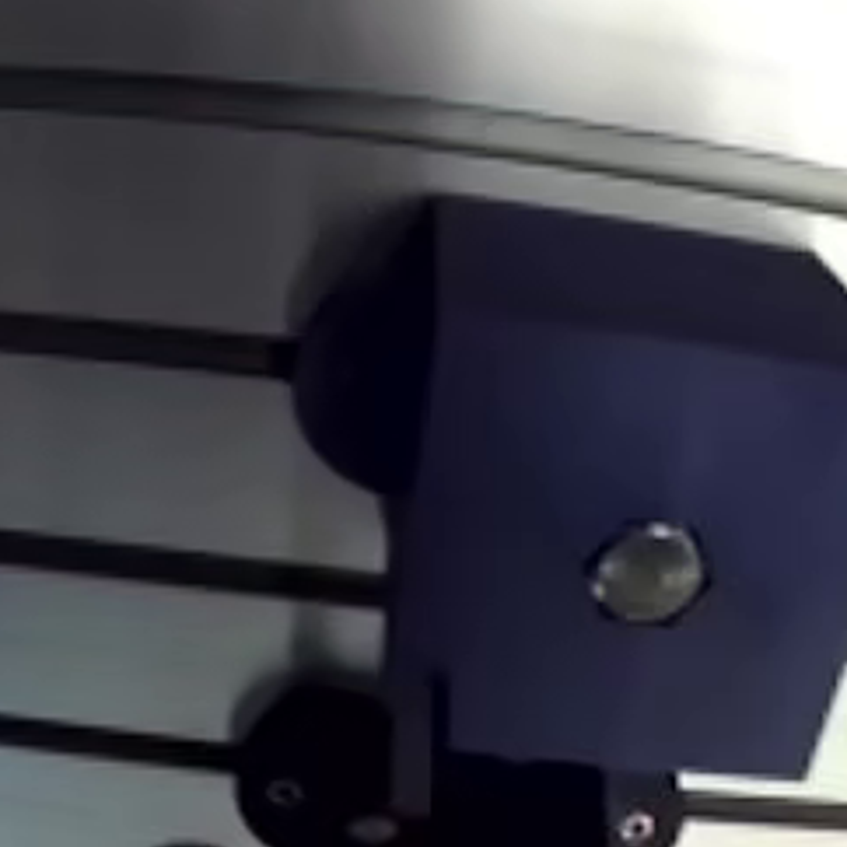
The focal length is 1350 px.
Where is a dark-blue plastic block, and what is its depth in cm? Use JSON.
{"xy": [712, 376], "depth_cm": 18.8}
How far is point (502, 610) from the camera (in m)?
0.21
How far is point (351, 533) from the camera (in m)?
0.28
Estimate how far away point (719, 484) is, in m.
0.20
